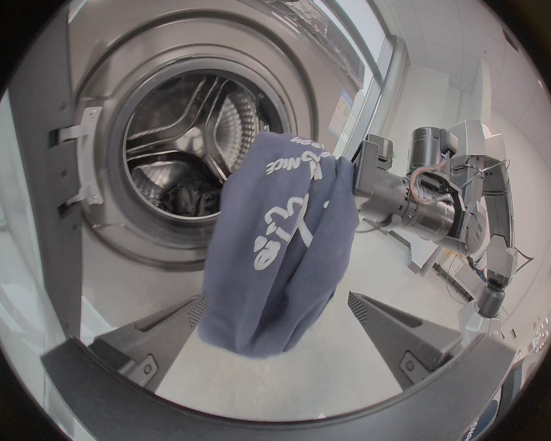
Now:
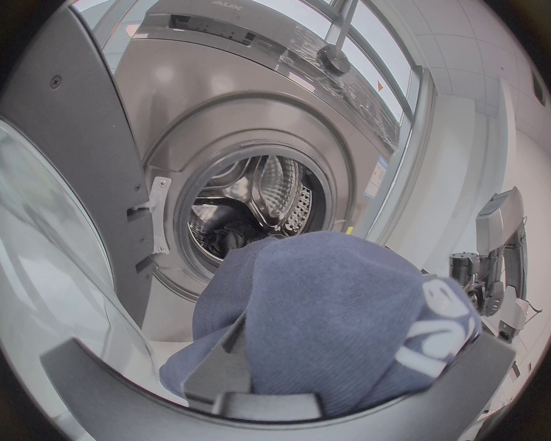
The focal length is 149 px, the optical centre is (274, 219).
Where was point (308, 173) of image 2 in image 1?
[260, 98]
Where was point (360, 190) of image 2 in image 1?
[323, 124]
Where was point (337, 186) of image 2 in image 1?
[296, 114]
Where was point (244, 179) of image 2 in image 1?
[198, 130]
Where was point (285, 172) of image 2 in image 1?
[243, 120]
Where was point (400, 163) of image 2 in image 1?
[367, 126]
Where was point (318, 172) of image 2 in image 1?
[271, 93]
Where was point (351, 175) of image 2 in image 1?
[312, 103]
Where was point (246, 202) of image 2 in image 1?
[202, 157]
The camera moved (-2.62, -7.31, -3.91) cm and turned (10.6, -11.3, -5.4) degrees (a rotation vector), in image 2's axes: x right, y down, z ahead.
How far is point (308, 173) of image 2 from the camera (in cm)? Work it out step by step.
In image 1: (260, 98)
Lens distortion: too large to triangulate
Estimated depth: about 28.3 cm
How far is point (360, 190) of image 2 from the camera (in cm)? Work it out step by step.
In image 1: (323, 124)
Lens distortion: too large to triangulate
Estimated depth: about 33.0 cm
